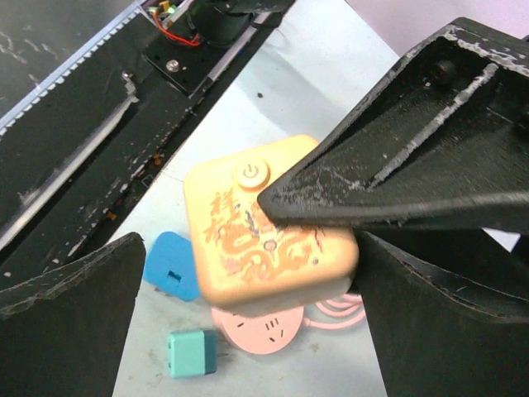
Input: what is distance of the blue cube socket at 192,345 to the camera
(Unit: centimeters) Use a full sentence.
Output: Relative to the camera, the blue cube socket at 192,345 sits at a depth of 34.3 centimeters.
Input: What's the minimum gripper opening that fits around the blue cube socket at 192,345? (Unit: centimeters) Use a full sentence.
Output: The true width of the blue cube socket at 192,345 is 4.6 centimeters.
